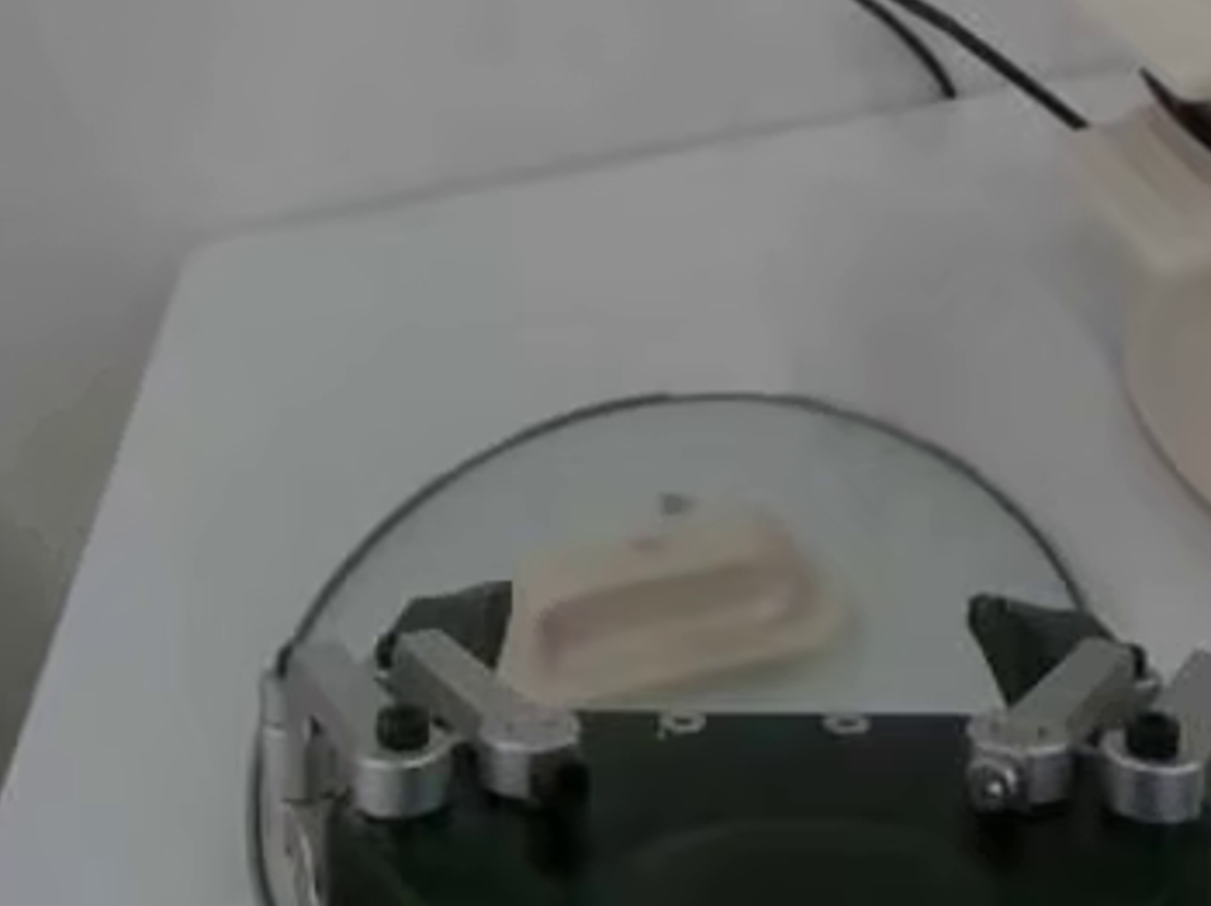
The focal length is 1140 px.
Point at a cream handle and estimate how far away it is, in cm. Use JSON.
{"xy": [676, 589], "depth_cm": 34.6}
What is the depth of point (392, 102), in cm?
62.4
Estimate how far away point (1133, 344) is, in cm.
44.9
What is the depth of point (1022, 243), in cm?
56.6
